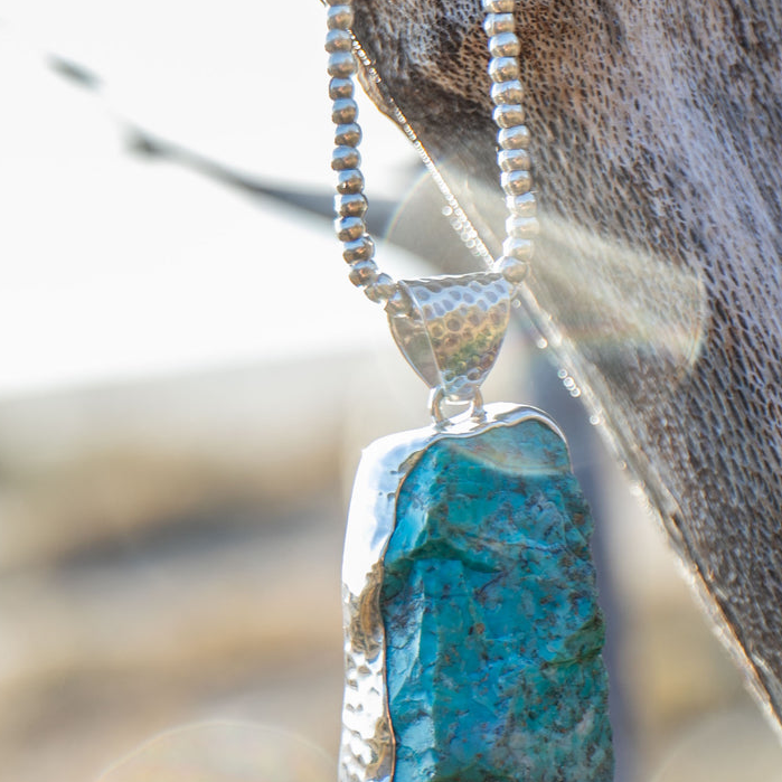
[request] I need the width of the silver bail near x=450, y=330. Tell me briefly.
[reply] roughly 11 mm
[request] How far is the silver bail near x=450, y=330 from where the picture was taken? Tell me briefly.
[reply] Roughly 144 mm.
[request] In the actual world, the pendant near x=472, y=605 is how far from the hammered silver setting near x=367, y=602? Tell me briefly.
[reply] About 10 mm, straight-line.
[request] What distance is the hammered silver setting near x=367, y=602 from the camera at? Answer in a sentence.
[reply] I'd estimate 147 mm.
